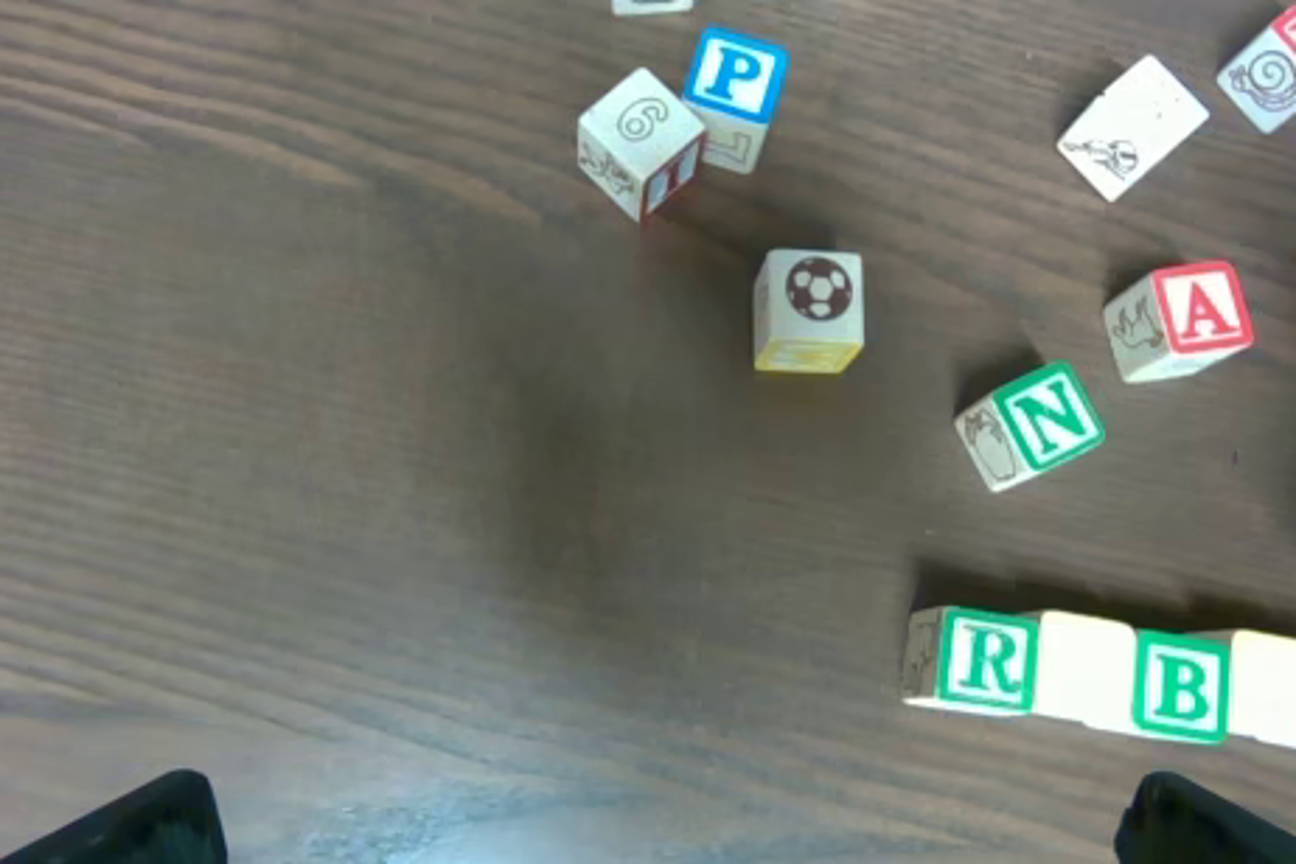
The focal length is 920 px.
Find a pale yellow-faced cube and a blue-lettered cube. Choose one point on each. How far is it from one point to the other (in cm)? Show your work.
Pale yellow-faced cube: at (809, 281), depth ≈ 28.3 cm
Blue-lettered cube: at (741, 65), depth ≈ 29.6 cm
Gap across the image ≈ 7.6 cm
Depth gap = 29.6 - 28.3 = 1.3 cm
Total distance = √(gap across the image² + depth gap²) = √(7.6² + 1.3²) = 7.7 cm
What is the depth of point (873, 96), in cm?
33.3
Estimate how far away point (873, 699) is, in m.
0.292
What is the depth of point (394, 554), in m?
0.287
